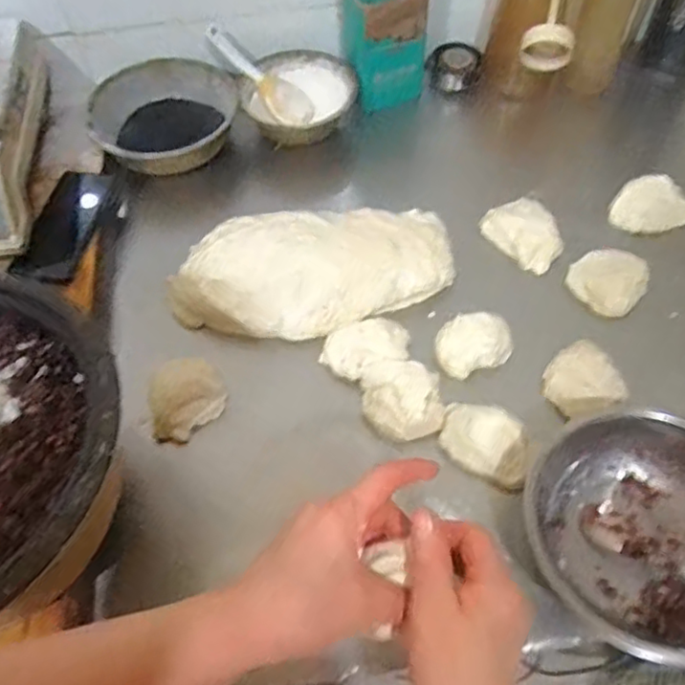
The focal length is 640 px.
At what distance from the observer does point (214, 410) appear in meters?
0.641

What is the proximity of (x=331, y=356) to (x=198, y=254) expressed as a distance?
0.655 ft

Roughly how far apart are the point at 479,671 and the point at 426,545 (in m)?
0.071

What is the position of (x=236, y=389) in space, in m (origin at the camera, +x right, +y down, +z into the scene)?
(-0.111, 0.050, 0.666)

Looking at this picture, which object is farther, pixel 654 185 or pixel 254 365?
pixel 654 185

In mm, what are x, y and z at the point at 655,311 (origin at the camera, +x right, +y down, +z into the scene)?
(345, -34, 702)

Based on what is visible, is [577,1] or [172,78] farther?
[172,78]

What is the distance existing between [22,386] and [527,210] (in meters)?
0.565

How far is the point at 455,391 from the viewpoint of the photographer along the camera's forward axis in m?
0.656

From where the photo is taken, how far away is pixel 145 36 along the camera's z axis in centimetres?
93.3

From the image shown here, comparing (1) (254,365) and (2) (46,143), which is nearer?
(1) (254,365)

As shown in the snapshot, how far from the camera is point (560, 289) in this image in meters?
0.741

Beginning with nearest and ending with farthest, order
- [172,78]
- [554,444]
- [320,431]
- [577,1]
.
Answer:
[554,444]
[320,431]
[577,1]
[172,78]

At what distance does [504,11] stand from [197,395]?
642 millimetres

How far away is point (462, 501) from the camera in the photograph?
1.972 ft

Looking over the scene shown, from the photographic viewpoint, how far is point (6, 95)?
75.5 cm

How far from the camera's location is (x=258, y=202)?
93.2 cm

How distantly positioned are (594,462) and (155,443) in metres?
0.429

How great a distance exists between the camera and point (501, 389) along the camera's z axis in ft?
2.161

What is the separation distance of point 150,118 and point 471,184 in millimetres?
484

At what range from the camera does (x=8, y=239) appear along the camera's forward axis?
71.5 cm

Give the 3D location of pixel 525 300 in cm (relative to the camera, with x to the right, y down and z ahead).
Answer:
(21.1, -4.8, 73.3)

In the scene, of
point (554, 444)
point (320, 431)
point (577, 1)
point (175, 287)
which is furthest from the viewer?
point (577, 1)
